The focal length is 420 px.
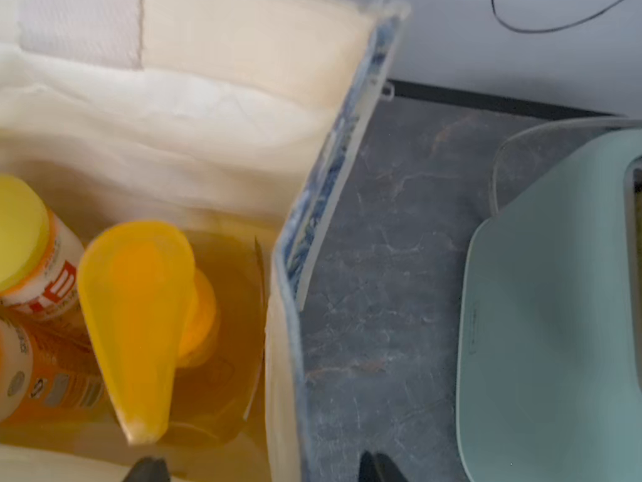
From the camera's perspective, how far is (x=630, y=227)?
0.262m

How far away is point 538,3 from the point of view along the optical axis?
0.416 metres

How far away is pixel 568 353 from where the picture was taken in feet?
0.832

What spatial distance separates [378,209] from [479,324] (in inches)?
5.29

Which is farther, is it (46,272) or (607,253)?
(607,253)

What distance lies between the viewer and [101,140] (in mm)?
156

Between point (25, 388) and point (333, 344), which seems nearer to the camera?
point (25, 388)

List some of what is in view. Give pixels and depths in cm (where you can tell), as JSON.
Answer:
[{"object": "amber bottle", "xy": [130, 315]}, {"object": "pale green toaster", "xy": [546, 349], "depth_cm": 27.2}]

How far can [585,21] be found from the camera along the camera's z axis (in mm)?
428

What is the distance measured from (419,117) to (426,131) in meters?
0.017

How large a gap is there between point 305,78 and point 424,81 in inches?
16.49

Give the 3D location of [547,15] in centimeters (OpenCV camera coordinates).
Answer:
(20.7, -19.7, 42.6)

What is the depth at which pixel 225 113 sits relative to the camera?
13.6 centimetres

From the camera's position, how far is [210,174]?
0.549ft

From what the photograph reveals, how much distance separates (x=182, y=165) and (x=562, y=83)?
0.473m

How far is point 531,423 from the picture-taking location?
0.274 metres

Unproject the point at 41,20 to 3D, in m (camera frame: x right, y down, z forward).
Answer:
(-0.085, -0.063, 0.116)

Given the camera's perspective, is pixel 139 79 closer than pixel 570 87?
Yes
